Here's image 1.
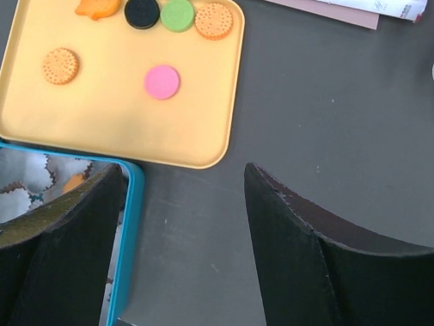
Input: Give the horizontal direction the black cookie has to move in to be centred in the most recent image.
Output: Right.
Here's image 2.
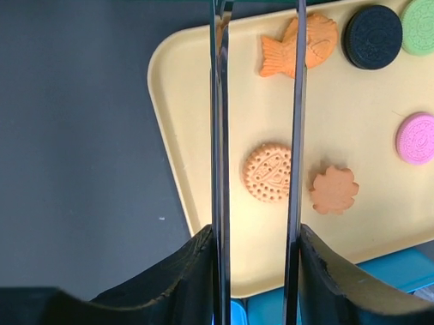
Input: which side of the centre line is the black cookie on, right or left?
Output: Right.
